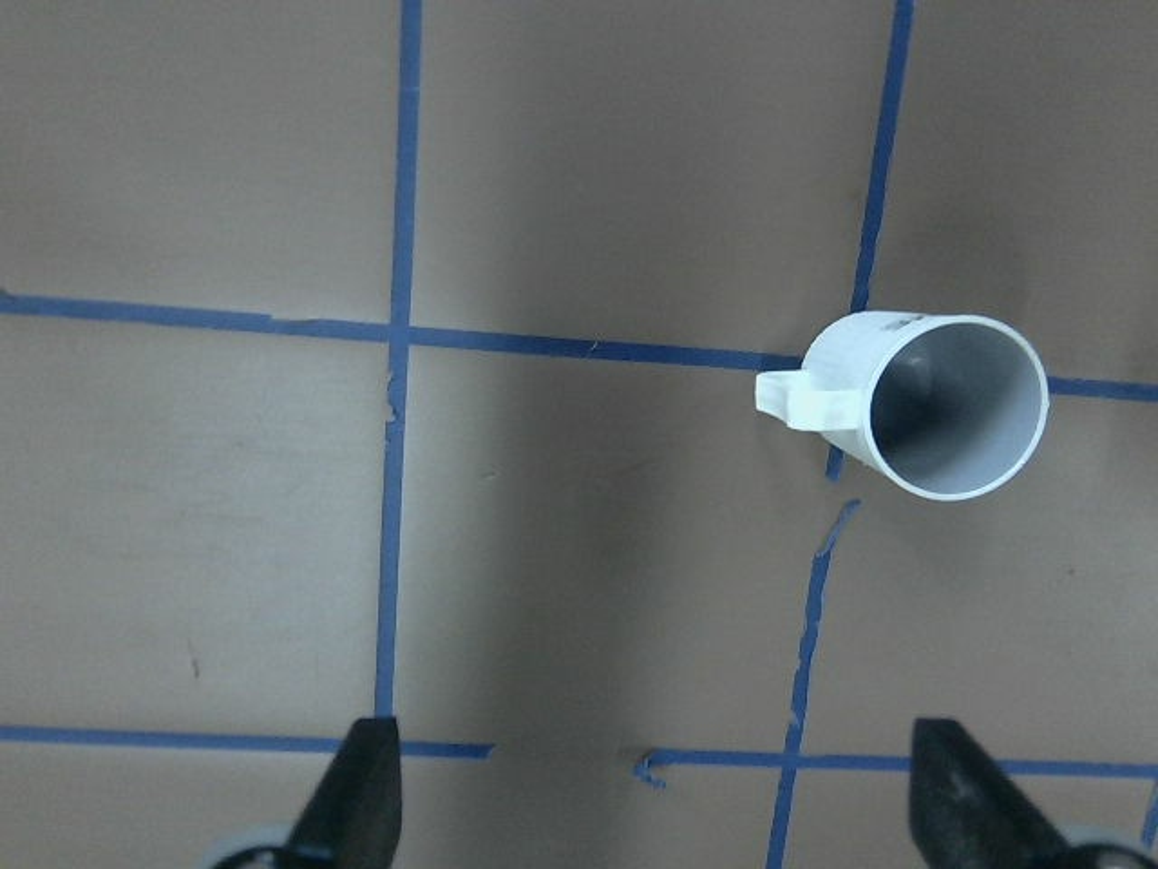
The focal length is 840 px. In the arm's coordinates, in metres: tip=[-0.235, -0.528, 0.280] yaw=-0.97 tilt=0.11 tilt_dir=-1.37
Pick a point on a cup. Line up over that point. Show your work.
Cup: at (934, 399)
Spot straight below the gripper: (556, 460)
Offset right in the picture ≈ 0.203 m
Offset up in the picture ≈ 0.029 m
Picture right, in the arm's axes = (cos(yaw), sin(yaw)) = (cos(-0.97), sin(-0.97)) = (0.565, -0.825)
Picture up, in the arm's axes = (-sin(yaw), cos(yaw)) = (0.825, 0.565)
Move = offset right × picture right + offset up × picture up = 0.203 × (0.565, -0.825) + 0.029 × (0.825, 0.565) = (0.139, -0.151) m
Goal = tip + move = (-0.235, -0.528) + (0.139, -0.151) = (-0.096, -0.679) m
Length of the move = √(0.139² + (-0.151)²) = 0.205 m
Lined up before the move (within 0.02 m)? 0.205 ≥ 0.02, so no
